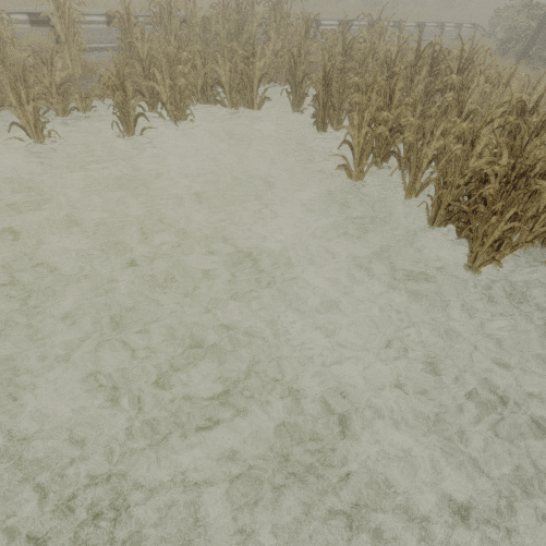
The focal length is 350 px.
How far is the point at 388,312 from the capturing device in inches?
176

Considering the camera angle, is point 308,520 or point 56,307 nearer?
point 308,520

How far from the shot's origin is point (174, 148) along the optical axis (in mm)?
8377

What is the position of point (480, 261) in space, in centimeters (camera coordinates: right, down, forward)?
(285, -15, 476)

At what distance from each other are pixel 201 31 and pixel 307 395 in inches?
424

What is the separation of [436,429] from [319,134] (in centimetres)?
715

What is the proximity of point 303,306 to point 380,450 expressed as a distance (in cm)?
197

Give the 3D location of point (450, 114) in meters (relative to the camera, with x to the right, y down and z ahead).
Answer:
(3.25, -2.86, 6.56)

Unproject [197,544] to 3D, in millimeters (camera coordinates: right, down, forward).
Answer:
(-595, 2155, 2609)

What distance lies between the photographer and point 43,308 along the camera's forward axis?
4367mm

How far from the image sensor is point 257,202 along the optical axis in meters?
6.59

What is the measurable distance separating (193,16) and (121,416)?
35.6 ft

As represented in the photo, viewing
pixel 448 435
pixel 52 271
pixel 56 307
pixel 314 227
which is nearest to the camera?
pixel 448 435

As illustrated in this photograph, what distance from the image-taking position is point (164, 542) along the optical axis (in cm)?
261

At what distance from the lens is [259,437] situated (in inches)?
129

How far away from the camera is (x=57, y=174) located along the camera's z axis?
699cm

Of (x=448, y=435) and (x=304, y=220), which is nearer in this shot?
(x=448, y=435)

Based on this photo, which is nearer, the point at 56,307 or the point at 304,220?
the point at 56,307

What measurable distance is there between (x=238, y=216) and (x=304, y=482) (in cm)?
443

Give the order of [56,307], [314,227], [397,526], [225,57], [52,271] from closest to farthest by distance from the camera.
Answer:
[397,526], [56,307], [52,271], [314,227], [225,57]

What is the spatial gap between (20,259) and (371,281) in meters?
4.97

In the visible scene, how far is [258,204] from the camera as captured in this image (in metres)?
6.53

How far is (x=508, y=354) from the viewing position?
3.93 metres
